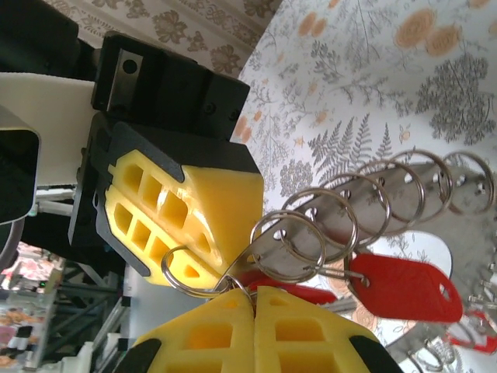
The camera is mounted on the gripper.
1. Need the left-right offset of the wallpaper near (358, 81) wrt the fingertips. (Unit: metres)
right by 0.125 metres
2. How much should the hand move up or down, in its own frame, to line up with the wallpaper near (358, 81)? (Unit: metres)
up by 0.034 metres
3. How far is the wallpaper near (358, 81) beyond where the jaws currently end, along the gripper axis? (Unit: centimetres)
about 29.4 centimetres
